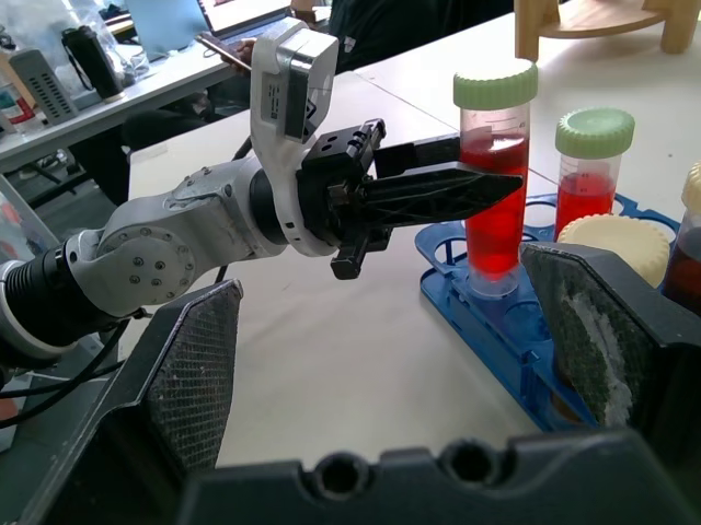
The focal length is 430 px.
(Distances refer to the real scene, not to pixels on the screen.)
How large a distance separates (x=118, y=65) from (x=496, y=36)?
3.232ft

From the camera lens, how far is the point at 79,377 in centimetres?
26.1

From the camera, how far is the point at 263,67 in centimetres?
17.7

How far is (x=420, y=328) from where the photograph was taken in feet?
0.95

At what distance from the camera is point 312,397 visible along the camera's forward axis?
0.851ft

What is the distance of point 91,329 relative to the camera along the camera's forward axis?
0.843ft

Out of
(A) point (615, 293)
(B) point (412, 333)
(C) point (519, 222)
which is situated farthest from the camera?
(B) point (412, 333)

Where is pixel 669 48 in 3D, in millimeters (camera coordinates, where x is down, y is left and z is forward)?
(-255, -384, 507)

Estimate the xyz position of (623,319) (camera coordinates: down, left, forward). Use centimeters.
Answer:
(0.9, -4.2, 6.4)

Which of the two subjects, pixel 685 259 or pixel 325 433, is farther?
pixel 325 433

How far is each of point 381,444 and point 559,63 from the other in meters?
0.57

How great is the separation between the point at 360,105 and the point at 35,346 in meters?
0.51

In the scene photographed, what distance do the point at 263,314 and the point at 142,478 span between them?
0.26 meters

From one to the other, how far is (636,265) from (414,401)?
0.14 metres

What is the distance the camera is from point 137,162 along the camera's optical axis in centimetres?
66.9

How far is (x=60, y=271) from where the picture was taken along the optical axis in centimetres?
23.5

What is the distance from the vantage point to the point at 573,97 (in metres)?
0.50

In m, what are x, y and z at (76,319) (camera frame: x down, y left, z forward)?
(0.033, 0.156, 0.246)

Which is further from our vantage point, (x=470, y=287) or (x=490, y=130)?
(x=470, y=287)

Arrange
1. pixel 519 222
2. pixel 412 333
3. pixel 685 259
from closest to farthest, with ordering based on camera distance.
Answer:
pixel 685 259 → pixel 519 222 → pixel 412 333

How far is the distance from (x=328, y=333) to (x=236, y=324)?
7.98 inches

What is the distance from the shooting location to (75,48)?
40.43 inches
